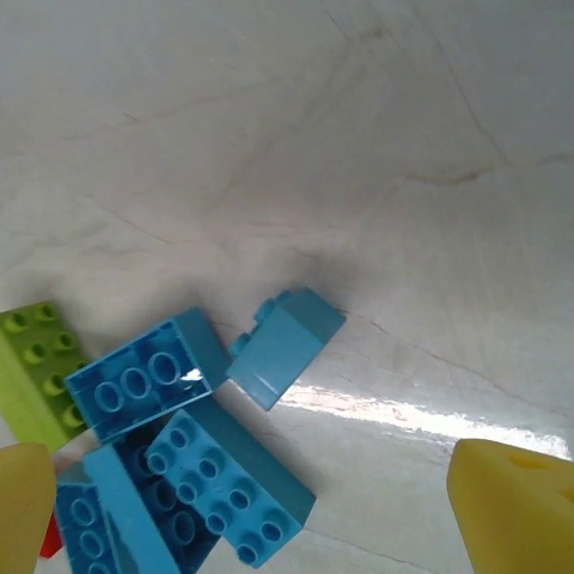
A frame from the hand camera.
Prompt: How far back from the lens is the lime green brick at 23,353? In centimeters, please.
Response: 20.0 cm

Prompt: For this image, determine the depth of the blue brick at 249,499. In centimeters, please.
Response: 17.2 cm

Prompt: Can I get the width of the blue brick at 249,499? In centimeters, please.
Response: 3.6 cm

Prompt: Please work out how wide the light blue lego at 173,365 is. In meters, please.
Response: 0.031 m

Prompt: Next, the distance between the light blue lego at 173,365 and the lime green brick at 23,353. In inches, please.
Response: 2.7 in

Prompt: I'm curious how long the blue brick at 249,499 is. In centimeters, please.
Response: 6.2 cm

